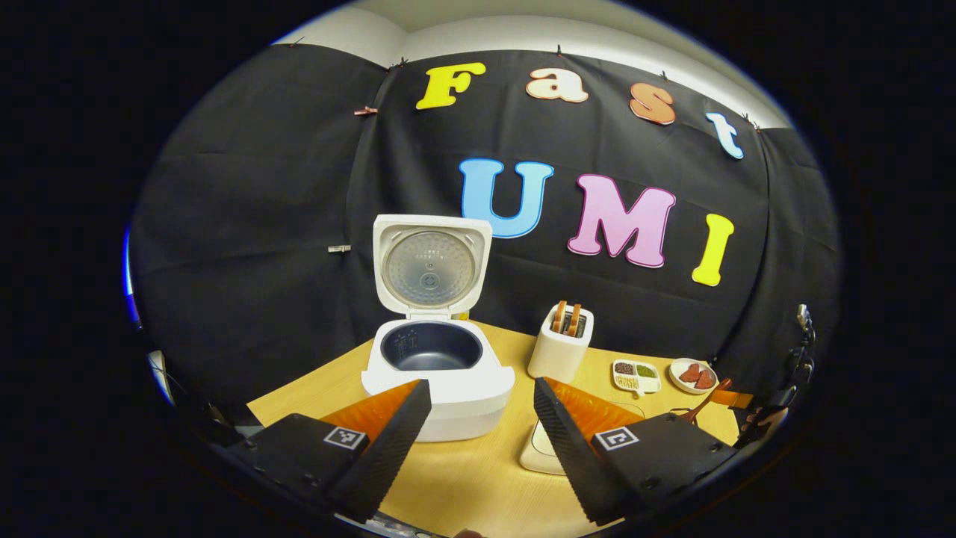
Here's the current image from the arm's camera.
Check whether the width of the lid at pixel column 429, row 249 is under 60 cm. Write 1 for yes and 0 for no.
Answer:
1
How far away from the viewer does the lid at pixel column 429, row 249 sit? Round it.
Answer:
Maybe 19 in.
